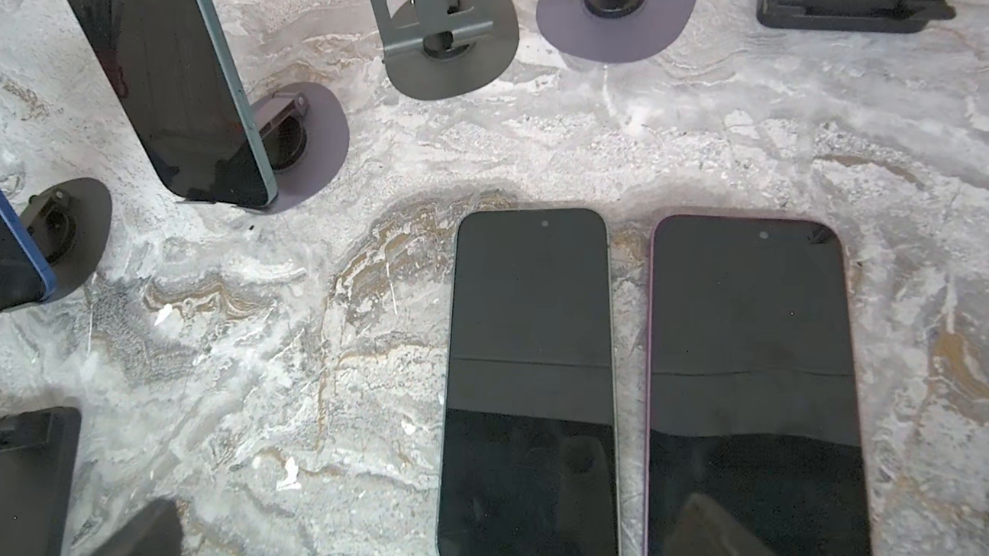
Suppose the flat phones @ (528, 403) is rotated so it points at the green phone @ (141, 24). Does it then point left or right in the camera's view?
left

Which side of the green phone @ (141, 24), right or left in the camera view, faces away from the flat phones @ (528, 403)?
left

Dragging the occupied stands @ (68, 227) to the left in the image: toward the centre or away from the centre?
away from the centre

